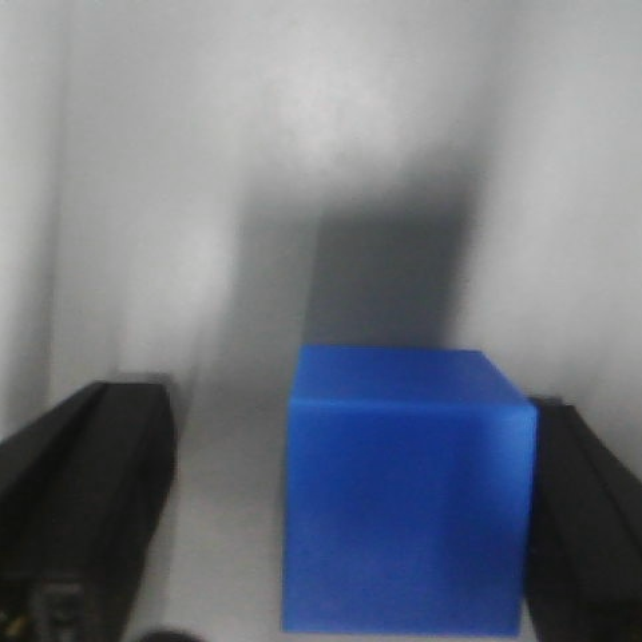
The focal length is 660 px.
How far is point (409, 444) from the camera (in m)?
0.093
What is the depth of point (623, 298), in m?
0.121
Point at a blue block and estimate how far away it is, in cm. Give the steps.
Pixel: (411, 442)
Edges: (287, 487), (529, 496)
Apparent span = sqrt((529 - 287)**2 + (496 - 487)**2) = 242 px
Real span ~ 3.4 cm
Distance from the camera = focal length * real span / apparent span = 660 * 3.4 / 242 = 9.3 cm
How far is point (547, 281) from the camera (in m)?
0.120
